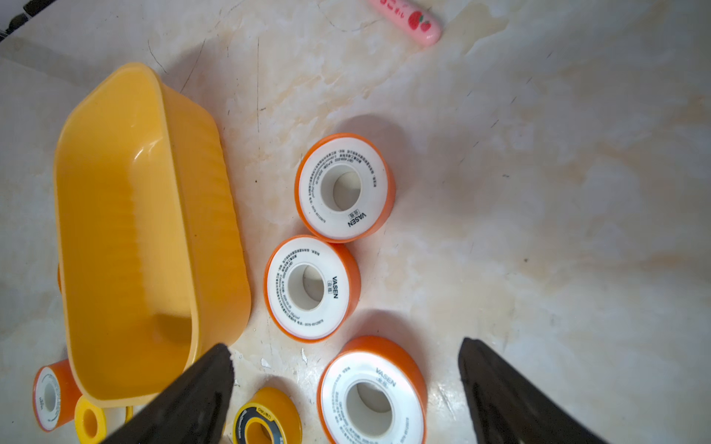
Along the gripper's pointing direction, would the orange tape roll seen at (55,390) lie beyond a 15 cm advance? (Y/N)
N
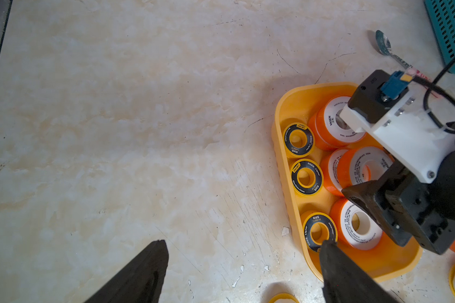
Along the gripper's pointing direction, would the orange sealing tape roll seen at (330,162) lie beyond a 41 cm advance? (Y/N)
N
